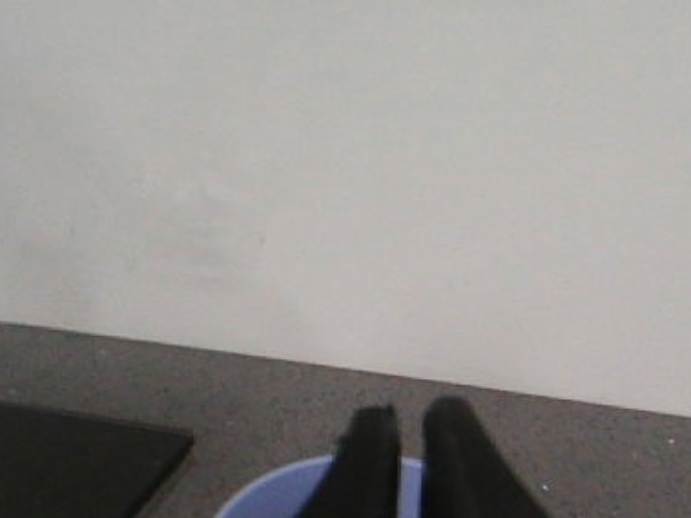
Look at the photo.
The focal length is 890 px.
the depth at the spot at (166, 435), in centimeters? Approximately 48 cm
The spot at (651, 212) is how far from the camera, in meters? Approximately 0.48 m
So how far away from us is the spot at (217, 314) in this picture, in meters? Approximately 0.58 m
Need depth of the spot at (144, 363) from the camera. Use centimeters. Approximately 57 cm
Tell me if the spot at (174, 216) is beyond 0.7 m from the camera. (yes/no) No
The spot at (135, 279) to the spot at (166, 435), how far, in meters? Approximately 0.14 m
